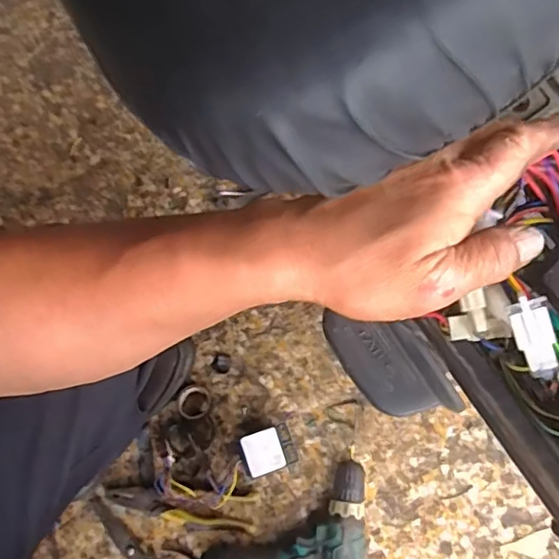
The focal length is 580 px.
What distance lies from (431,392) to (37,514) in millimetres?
400

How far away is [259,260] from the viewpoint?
0.890 feet

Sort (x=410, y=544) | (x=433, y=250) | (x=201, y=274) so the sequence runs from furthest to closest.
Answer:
1. (x=410, y=544)
2. (x=201, y=274)
3. (x=433, y=250)

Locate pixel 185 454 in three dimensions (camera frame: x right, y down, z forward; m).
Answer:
(-0.122, 0.228, 0.763)

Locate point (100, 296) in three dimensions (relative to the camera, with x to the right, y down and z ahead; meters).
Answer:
(-0.089, 0.009, 0.291)

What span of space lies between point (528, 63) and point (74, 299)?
0.742ft

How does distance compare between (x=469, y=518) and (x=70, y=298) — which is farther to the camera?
(x=469, y=518)

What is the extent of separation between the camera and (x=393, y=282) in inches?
10.08

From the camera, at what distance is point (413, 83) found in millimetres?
191

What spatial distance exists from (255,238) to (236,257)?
1.3 centimetres

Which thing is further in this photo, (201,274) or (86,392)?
(86,392)

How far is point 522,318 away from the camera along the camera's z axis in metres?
0.284

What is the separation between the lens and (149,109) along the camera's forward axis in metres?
0.225

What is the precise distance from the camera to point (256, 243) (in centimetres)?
27.5

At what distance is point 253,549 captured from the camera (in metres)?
0.709

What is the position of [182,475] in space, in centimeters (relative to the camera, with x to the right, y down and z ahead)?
(-12.5, 25.3, 75.7)

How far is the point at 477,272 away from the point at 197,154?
0.425 feet

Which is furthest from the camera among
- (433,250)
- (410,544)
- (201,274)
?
(410,544)

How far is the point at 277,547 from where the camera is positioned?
71.3cm

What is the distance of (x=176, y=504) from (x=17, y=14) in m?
0.779

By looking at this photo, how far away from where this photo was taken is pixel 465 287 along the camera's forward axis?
256 millimetres

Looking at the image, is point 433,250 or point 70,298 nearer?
point 433,250
